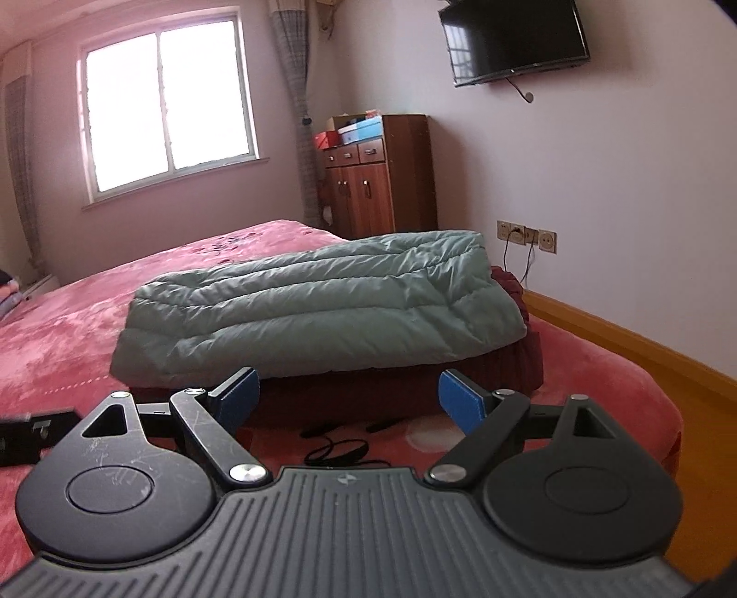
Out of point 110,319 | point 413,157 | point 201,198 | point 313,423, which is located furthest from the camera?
point 201,198

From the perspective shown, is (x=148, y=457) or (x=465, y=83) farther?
(x=465, y=83)

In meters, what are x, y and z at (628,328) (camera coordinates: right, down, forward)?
(0.926, 0.093, 0.928)

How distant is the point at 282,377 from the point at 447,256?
0.168 metres

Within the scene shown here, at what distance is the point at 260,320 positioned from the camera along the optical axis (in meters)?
0.268

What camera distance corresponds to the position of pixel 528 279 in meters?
1.336

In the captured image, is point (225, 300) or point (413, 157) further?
point (413, 157)

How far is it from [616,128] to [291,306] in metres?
1.086

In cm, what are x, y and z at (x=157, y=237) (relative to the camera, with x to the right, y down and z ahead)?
(-143.6, -45.2, 201.1)

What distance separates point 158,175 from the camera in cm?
192.9

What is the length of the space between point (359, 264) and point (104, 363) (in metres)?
0.508

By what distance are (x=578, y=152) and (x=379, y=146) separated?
0.958 metres

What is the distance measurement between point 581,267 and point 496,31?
91.3 centimetres

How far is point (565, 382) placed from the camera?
256 millimetres

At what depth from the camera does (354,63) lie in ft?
6.139

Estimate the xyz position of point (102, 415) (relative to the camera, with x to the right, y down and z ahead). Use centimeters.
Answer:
(-6.9, 3.0, 6.6)

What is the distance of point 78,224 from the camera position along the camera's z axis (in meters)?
1.686

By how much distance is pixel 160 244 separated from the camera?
2.030 m

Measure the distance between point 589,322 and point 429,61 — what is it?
137.5cm

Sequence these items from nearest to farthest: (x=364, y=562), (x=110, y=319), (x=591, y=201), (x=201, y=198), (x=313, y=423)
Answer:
(x=364, y=562) → (x=313, y=423) → (x=110, y=319) → (x=591, y=201) → (x=201, y=198)

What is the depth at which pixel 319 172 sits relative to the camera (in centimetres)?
231.0

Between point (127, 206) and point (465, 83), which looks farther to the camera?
point (127, 206)

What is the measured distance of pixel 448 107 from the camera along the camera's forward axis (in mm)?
1370
